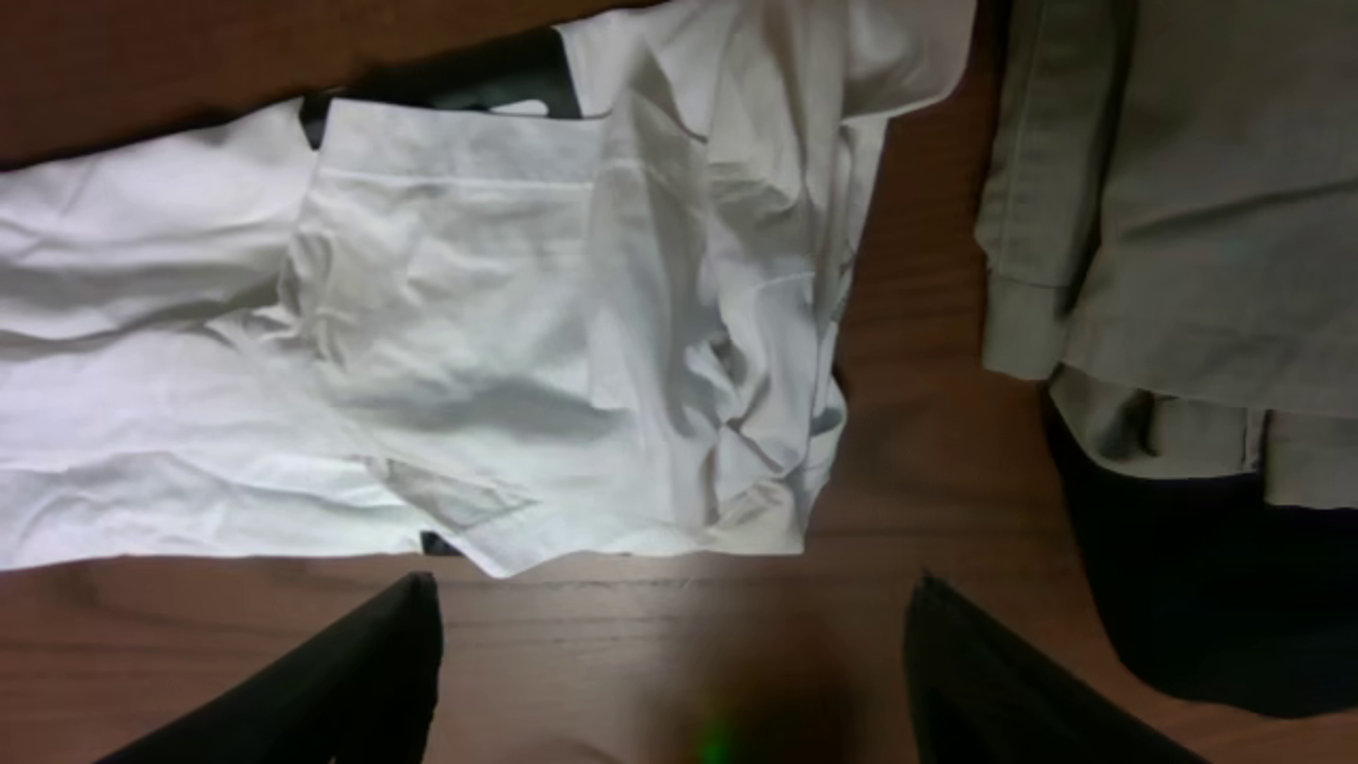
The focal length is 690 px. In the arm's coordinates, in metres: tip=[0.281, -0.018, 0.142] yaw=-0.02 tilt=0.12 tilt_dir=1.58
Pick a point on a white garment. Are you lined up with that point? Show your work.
White garment: pixel (516, 374)
Spot straight below the gripper: (675, 398)
Gap right in the image ≈ -0.052 m
Gap up in the image ≈ -0.004 m
Image right, in the arm's axes = (cos(yaw), sin(yaw)) = (cos(-0.02), sin(-0.02)) = (1.000, -0.020)
Image up, in the arm's axes = (-sin(yaw), cos(yaw)) = (0.020, 1.000)
Move = gap right × image right + gap up × image up = -0.052 × (1.000, -0.020) + (-0.004) × (0.020, 1.000) = (-0.052, -0.003) m
Goal = tip + move = (0.281, -0.018) + (-0.052, -0.003) = (0.229, -0.021) m
Length of the move = √((-0.052)² + (-0.003)²) = 0.052 m
Lined up (within 0.02 m)? 0.052 ≥ 0.02, so no
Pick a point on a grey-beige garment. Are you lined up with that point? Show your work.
Grey-beige garment: pixel (1168, 230)
Spot straight below the gripper: (675, 398)
Gap right in the image ≈ 0.127 m
Gap up in the image ≈ 0.046 m
Image right, in the arm's axes = (cos(yaw), sin(yaw)) = (cos(-0.02), sin(-0.02)) = (1.000, -0.020)
Image up, in the arm's axes = (-sin(yaw), cos(yaw)) = (0.020, 1.000)
Move = gap right × image right + gap up × image up = 0.127 × (1.000, -0.020) + 0.046 × (0.020, 1.000) = (0.128, 0.043) m
Goal = tip + move = (0.281, -0.018) + (0.128, 0.043) = (0.409, 0.025) m
Length of the move = √(0.128² + 0.043²) = 0.135 m
Lined up (within 0.02 m)? 0.135 ≥ 0.02, so no
